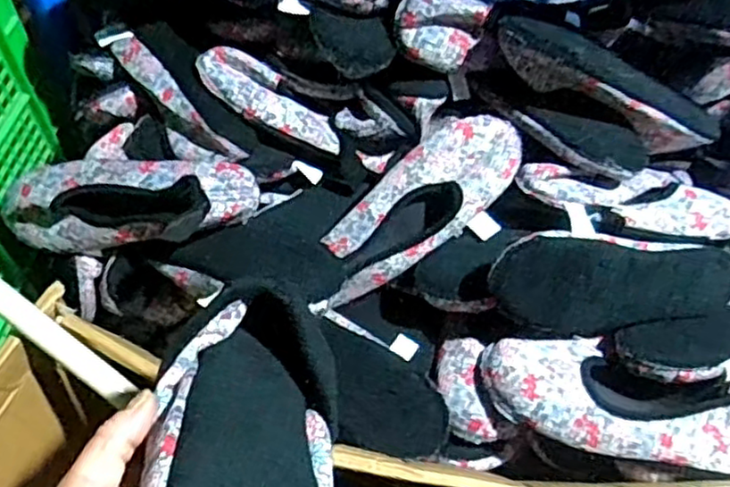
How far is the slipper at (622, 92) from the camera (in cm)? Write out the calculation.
Edge pixels: (497, 23), (711, 143)
Physical size across the view ≈ 24.8 cm
Size in pixels = √((711 - 497)² + (143 - 23)²) = 245 px
Focal length ≈ 700 px
Distance from the camera = focal length × physical size / size in pixels = 700 × 24.8 / 245 = 70.9 cm
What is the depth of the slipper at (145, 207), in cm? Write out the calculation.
Edge pixels: (0, 207), (257, 207)
Physical size across the view ≈ 25.4 cm
Size in pixels = 257 - 0 = 257 px
Distance from the camera = focal length × physical size / size in pixels = 700 × 25.4 / 257 = 69.2 cm
